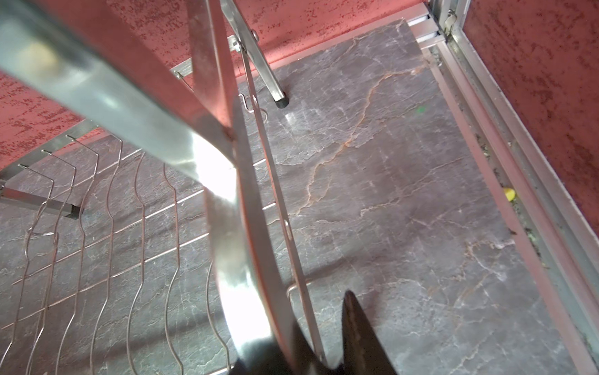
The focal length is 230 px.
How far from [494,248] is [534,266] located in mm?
24

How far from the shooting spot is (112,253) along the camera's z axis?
283 millimetres

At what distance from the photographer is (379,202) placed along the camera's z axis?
19.9 centimetres

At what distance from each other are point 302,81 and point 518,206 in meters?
0.24

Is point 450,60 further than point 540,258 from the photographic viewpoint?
Yes

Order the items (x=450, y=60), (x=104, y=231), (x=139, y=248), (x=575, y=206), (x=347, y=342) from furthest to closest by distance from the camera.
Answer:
(x=104, y=231) > (x=139, y=248) > (x=450, y=60) > (x=575, y=206) > (x=347, y=342)

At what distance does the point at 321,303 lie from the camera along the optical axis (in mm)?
190

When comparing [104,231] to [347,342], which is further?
[104,231]

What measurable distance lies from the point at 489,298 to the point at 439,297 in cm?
3.0

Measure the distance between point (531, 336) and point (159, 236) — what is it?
1.066 ft

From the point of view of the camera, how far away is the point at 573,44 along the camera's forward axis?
0.515 feet

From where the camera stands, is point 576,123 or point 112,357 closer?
point 576,123

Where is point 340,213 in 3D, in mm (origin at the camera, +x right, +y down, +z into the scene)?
(37, 21, 207)

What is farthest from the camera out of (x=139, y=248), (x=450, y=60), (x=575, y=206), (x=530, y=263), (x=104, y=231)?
(x=104, y=231)

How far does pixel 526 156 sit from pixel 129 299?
0.42m

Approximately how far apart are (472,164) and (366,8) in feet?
0.71

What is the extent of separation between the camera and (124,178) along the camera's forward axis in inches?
12.62

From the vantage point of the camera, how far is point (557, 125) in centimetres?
18.8

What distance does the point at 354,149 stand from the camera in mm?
222

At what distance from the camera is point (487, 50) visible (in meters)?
0.24

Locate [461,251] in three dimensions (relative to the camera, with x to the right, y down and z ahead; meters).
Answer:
(0.119, 0.043, 0.168)

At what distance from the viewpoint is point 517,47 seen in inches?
8.06

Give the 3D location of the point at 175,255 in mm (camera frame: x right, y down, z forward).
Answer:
(-129, 66, 252)
